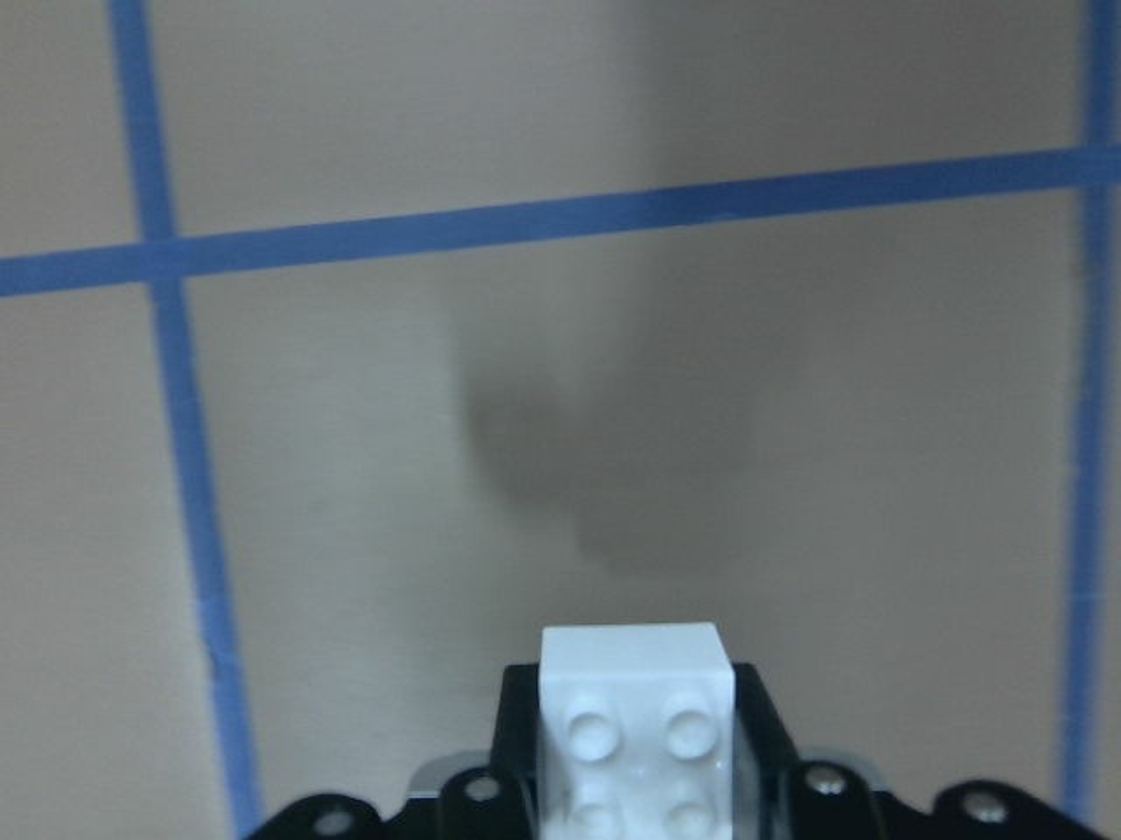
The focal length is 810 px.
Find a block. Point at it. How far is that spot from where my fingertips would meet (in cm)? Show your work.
Where the fingertips would meet: pixel (628, 714), depth ≈ 16.0 cm
Block: pixel (636, 695), depth ≈ 13.4 cm
Forward = object depth − fingertip depth = 13.4 − 16.0 = -2.6 cm
Right of the fingertips ≈ -0.1 cm
Down from the fingertips ≈ -1.2 cm
Straight-line distance = √(forward² + right² + down²) = √((-2.6)² + (-0.1)² + (-1.2)²) = 2.9 cm
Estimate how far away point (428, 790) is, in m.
0.11
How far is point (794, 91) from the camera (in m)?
0.20
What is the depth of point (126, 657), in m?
0.23
